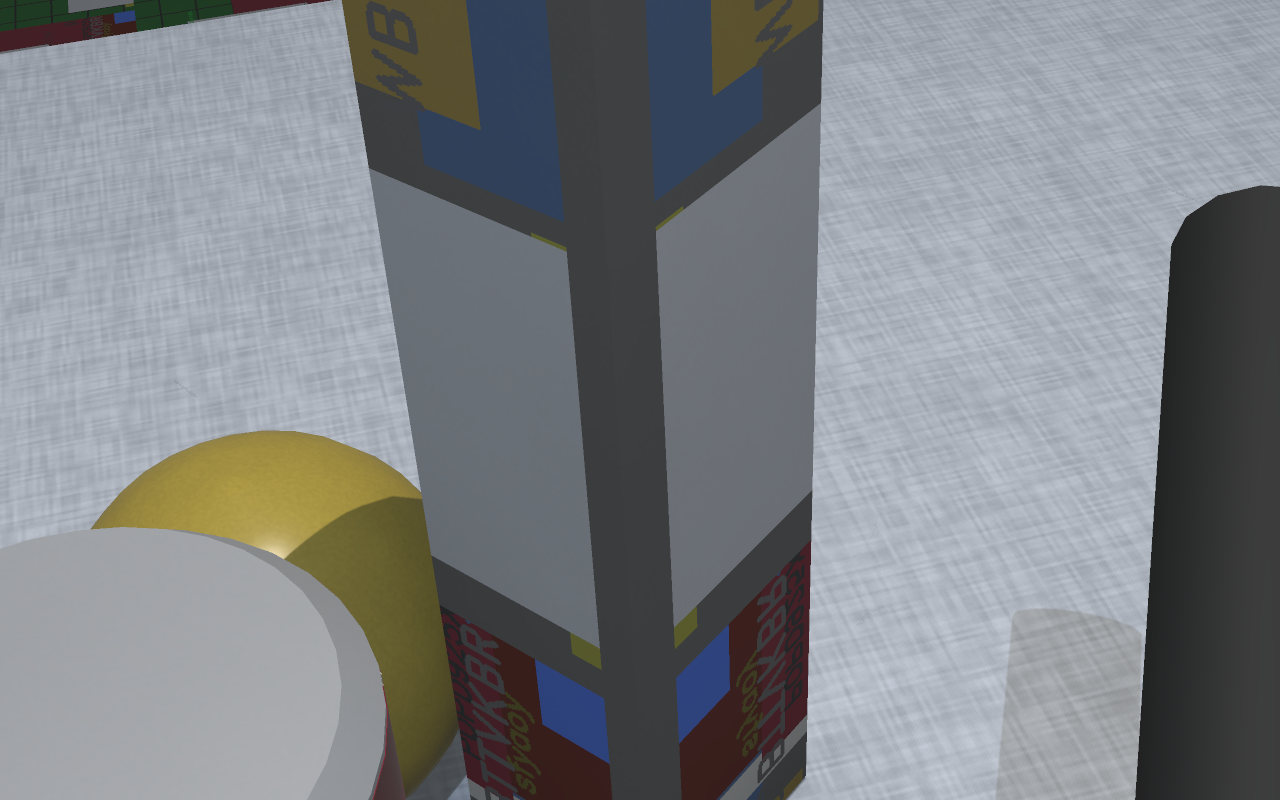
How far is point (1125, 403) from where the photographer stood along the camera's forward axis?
0.41 metres

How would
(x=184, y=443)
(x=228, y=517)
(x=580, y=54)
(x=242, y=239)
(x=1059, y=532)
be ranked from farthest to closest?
1. (x=242, y=239)
2. (x=184, y=443)
3. (x=1059, y=532)
4. (x=228, y=517)
5. (x=580, y=54)

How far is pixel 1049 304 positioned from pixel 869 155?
0.08 m

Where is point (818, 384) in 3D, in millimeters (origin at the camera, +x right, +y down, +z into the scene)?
(40, -3, 414)

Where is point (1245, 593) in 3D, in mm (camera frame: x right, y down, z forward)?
(58, 18, 176)

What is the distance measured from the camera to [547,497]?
249 mm

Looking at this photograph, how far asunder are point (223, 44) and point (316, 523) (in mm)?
298

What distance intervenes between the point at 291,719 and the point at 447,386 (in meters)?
0.07

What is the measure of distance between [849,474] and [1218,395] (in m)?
0.20

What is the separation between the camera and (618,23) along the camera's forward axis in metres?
0.20

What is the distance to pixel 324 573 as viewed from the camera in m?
0.28

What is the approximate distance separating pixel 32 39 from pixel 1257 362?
1.82 meters

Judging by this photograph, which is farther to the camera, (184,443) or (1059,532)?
(184,443)

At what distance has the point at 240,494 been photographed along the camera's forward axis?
0.29 meters

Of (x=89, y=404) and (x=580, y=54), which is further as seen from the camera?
(x=89, y=404)

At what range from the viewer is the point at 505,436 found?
9.73 inches

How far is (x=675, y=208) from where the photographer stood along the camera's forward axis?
0.22 metres

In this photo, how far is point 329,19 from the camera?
0.56m

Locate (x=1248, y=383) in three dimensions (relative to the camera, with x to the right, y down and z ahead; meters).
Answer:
(0.063, -0.002, 0.192)

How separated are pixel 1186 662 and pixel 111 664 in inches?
4.27

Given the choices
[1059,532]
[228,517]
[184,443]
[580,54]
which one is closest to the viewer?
[580,54]

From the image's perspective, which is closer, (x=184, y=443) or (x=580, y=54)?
(x=580, y=54)

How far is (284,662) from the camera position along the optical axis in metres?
0.19
